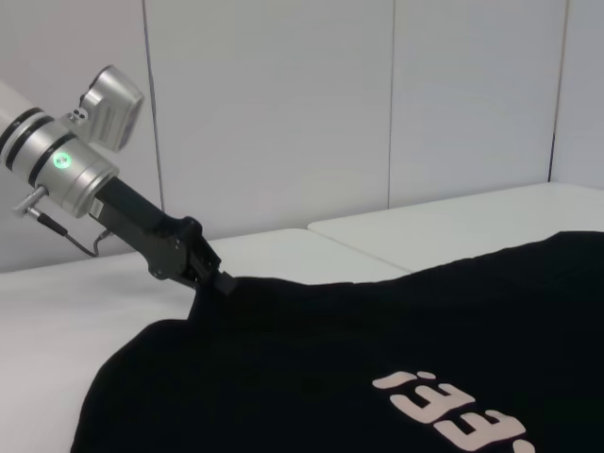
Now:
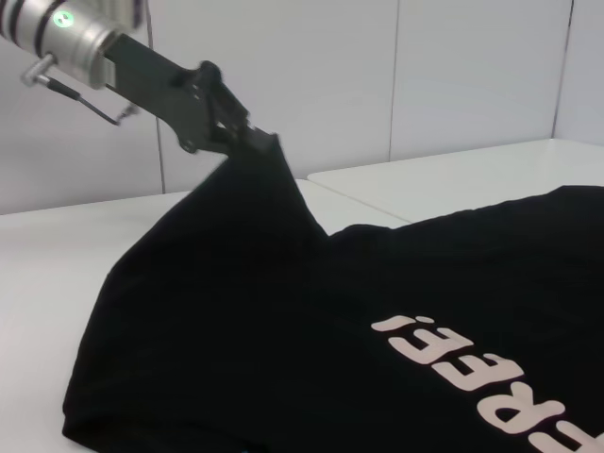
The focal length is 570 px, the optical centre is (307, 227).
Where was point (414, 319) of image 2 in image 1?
[416, 375]
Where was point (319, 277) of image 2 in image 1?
[320, 333]
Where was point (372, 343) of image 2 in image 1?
[372, 401]
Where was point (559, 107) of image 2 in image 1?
[554, 150]
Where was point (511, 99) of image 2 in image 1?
[506, 145]
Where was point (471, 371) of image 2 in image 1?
[473, 430]
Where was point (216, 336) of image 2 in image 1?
[217, 398]
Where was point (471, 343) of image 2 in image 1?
[473, 399]
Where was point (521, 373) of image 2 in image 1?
[523, 430]
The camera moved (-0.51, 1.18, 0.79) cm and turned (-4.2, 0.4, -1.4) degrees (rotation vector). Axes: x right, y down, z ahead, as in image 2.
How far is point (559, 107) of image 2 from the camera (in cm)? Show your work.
Match in image 1: (554, 150)
Lens distortion: small
Corrected for the turn = (554, 150) rotated by (4.2, -0.4, 1.4) degrees = (555, 113)
Disparity in y = 113 - 107 = 6 px, too small to triangulate
Depth ≈ 115.0 cm
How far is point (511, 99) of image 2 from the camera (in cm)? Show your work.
Match in image 1: (506, 145)
Lens distortion: small
Corrected for the turn = (506, 145) rotated by (4.2, -0.4, 1.4) degrees = (507, 107)
Disparity in y = 107 - 99 = 8 px, too small to triangulate
Depth ≈ 108.4 cm
